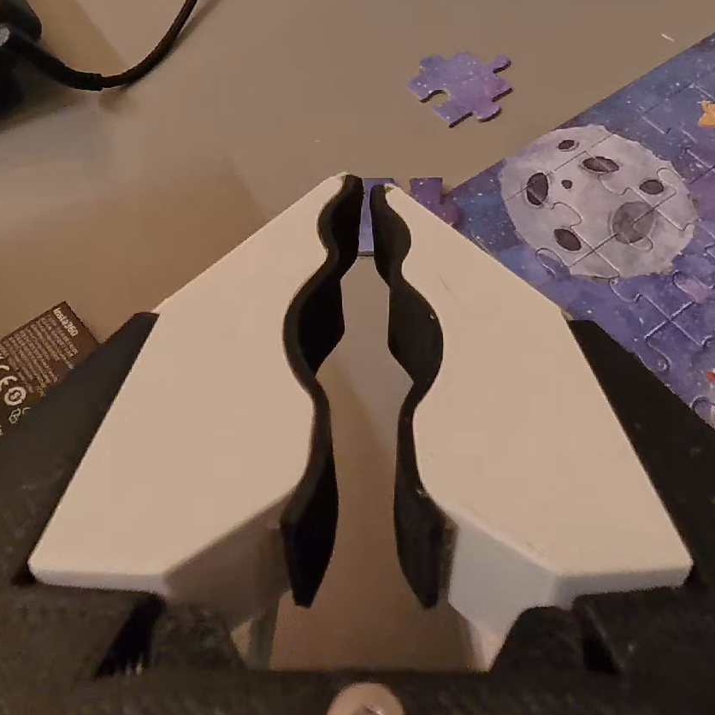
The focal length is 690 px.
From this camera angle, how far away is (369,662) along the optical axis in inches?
6.66

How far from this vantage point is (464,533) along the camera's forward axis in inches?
2.83

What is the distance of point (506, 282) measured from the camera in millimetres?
102

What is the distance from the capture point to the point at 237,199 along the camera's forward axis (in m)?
0.23

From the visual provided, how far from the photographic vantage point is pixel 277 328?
9.4 cm

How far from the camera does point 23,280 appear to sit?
0.22 meters

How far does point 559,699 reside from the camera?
56mm

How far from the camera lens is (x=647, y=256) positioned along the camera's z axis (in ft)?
0.68

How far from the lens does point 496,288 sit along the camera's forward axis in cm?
10.1
